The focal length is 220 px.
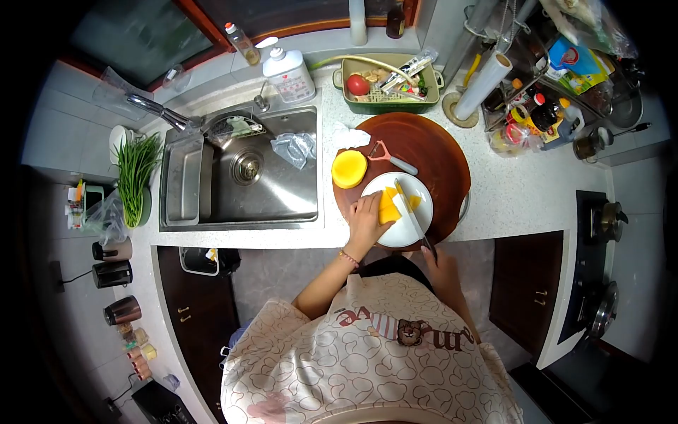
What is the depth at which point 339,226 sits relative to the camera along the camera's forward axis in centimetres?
63.7

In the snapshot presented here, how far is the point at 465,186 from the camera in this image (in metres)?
0.572

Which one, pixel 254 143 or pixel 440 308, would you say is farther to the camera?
pixel 254 143

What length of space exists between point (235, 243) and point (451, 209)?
684 mm

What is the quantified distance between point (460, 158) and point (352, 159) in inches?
12.74

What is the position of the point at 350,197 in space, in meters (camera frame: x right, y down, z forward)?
(0.003, -0.057, 0.590)

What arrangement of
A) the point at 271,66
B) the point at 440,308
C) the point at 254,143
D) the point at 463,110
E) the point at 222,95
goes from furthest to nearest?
1. the point at 254,143
2. the point at 222,95
3. the point at 463,110
4. the point at 271,66
5. the point at 440,308

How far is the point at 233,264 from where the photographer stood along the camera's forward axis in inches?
32.64

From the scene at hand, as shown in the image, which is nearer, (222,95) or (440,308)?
(440,308)

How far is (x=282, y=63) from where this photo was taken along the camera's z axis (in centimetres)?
44.0

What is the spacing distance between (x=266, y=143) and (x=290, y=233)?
0.453 meters

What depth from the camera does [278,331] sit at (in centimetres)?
31.4

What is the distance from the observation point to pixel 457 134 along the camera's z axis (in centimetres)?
61.1

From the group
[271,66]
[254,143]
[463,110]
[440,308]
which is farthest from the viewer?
[254,143]

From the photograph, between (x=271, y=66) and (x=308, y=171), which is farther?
(x=308, y=171)

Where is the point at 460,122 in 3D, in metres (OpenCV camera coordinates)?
(0.368, -0.320, 0.605)

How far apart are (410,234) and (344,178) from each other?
224 mm

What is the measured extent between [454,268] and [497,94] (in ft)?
1.877

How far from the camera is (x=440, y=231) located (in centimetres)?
56.4

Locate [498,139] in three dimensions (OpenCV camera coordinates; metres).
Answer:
(0.482, -0.254, 0.549)

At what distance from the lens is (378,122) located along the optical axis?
58.4 centimetres

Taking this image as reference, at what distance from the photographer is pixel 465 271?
1332 mm

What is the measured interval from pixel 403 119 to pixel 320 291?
1.671ft
